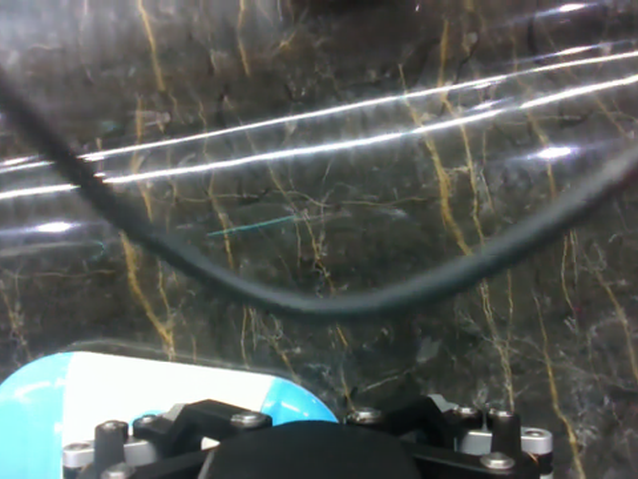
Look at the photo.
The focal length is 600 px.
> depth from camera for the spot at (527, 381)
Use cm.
Close to 26 cm.
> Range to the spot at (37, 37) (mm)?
The depth is 283 mm.
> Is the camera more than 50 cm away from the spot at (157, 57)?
Nope.
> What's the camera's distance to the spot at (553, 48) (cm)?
26 cm.
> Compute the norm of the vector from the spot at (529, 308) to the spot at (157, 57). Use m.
Around 0.20 m.
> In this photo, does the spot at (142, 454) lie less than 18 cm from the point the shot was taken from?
Yep.
